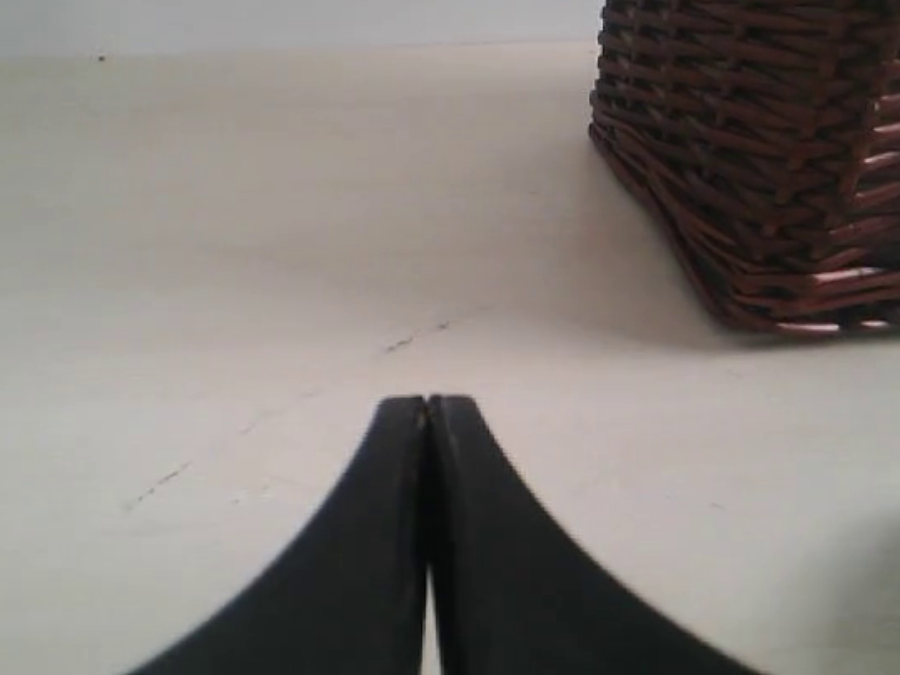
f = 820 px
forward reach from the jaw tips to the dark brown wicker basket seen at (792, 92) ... 9.3 in
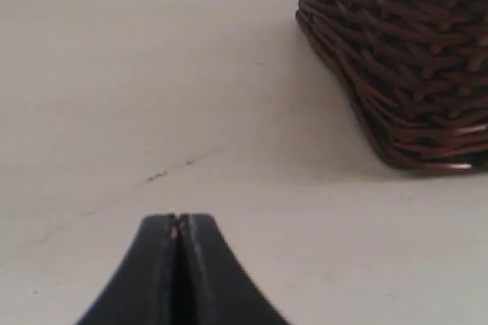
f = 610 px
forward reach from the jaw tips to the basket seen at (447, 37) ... 9.2 in
